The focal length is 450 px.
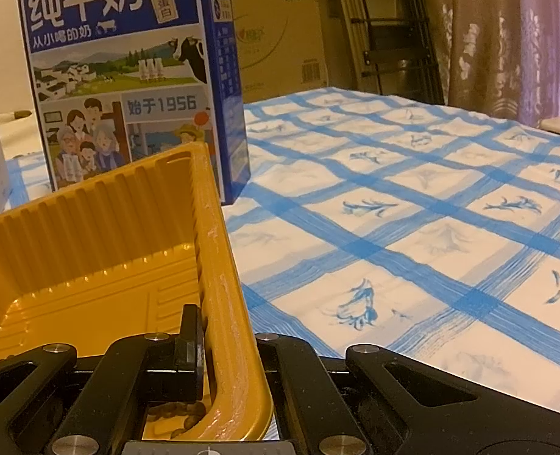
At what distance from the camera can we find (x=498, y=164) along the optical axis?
521mm

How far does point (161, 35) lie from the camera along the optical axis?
15.86 inches

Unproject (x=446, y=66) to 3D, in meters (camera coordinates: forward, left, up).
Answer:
(1.706, -0.701, 0.640)

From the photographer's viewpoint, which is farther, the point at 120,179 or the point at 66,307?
the point at 120,179

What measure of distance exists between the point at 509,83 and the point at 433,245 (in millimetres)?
1456

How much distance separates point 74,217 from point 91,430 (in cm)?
28.3

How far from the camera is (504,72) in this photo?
1495mm

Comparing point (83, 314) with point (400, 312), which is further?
point (400, 312)

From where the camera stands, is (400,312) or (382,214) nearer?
(400,312)

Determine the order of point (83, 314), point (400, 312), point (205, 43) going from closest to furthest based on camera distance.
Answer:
point (83, 314) < point (400, 312) < point (205, 43)

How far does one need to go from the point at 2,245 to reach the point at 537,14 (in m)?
1.59

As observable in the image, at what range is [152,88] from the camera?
427 mm

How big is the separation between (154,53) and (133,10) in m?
0.05

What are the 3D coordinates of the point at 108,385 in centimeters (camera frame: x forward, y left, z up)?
(7.3, 2.9, -2.8)

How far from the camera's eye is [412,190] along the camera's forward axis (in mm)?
466

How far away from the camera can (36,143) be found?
0.82 meters

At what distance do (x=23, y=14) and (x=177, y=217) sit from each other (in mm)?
320

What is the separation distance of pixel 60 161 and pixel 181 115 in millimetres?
165

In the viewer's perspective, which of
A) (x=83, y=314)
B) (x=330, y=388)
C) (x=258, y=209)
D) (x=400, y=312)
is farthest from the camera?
(x=258, y=209)

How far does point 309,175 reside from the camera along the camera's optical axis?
20.86 inches

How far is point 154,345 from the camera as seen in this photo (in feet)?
0.30

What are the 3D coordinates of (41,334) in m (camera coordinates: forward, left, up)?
(0.249, 0.144, -0.068)

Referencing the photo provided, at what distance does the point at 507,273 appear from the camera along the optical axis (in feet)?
1.01
